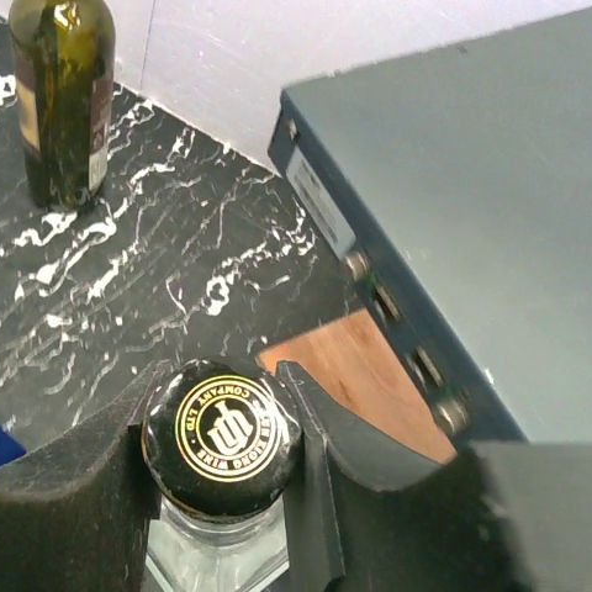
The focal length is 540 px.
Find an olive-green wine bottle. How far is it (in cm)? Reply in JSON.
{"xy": [62, 30], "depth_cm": 36.1}
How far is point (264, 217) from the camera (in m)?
0.58
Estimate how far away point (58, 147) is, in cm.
43.9
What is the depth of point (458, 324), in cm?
18.7
